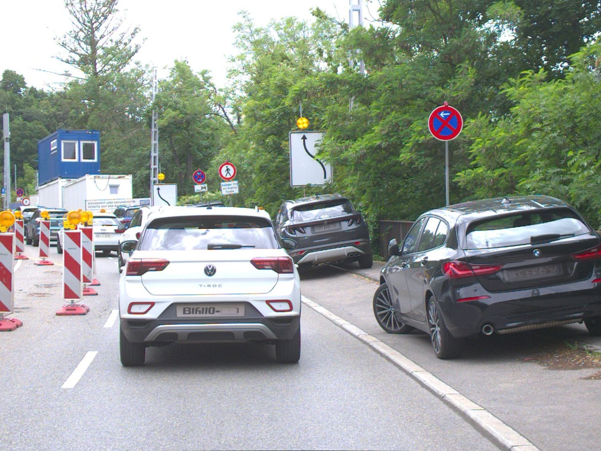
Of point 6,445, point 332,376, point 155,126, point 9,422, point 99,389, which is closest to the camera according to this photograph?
point 6,445

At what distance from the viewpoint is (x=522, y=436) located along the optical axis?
8194mm

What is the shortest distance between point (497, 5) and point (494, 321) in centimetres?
1962

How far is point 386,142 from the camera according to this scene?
89.7 ft

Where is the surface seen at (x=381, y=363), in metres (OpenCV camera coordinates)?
(0.79, 1.35, 12.70)

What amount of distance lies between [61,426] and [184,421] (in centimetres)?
89

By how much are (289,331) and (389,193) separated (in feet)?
54.8

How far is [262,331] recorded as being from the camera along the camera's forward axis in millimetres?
11566

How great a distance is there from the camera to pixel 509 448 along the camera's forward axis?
7.87 m

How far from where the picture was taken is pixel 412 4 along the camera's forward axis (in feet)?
91.0

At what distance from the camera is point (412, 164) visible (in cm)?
2941

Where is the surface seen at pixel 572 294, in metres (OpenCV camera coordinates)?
(2.49, 0.62, 11.80)

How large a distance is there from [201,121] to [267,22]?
19839 mm

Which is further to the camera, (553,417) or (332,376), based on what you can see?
(332,376)

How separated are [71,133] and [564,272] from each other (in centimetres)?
6479

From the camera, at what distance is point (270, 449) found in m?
8.22

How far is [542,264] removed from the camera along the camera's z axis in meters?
11.8

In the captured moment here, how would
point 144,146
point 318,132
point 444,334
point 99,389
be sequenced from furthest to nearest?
point 144,146 > point 318,132 > point 444,334 > point 99,389

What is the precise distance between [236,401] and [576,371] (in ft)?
9.75

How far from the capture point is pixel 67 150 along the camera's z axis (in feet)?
247

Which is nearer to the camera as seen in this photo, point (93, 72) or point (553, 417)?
point (553, 417)

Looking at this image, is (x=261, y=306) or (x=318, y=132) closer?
(x=261, y=306)

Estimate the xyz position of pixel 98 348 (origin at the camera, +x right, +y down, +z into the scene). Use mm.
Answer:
(-2276, 1378, 14480)
